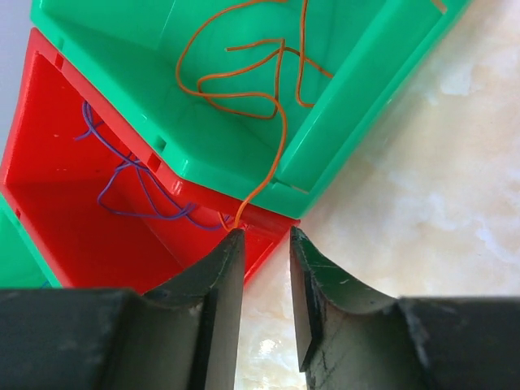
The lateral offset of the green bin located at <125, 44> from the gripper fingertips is 3.8 inches to the left.
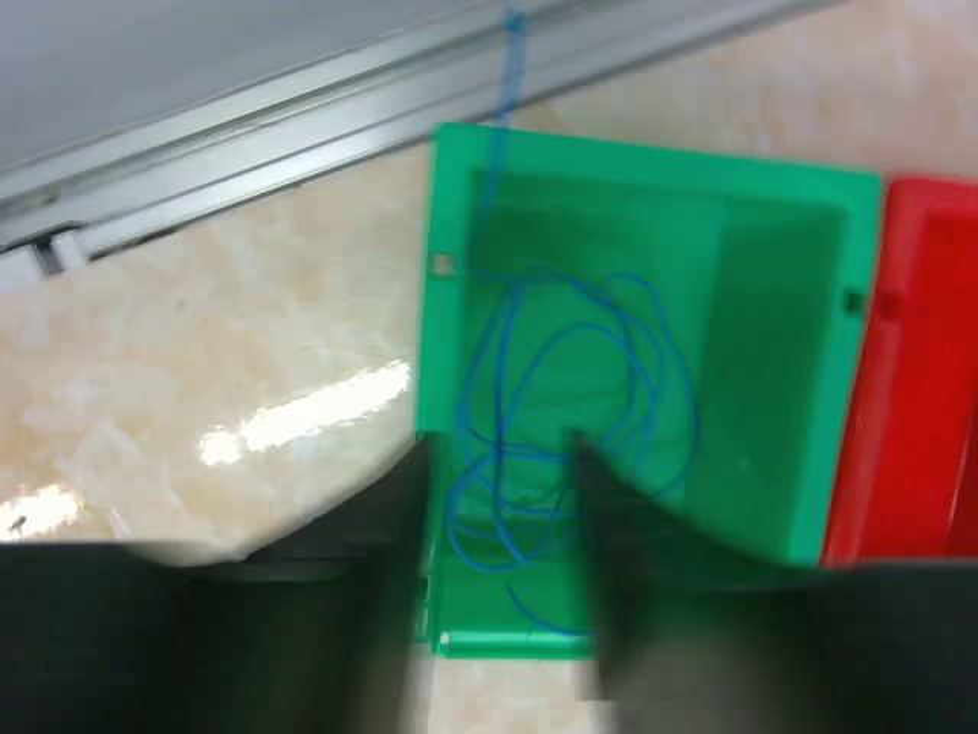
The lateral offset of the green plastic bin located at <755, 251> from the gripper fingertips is 3.3 inches to the right.
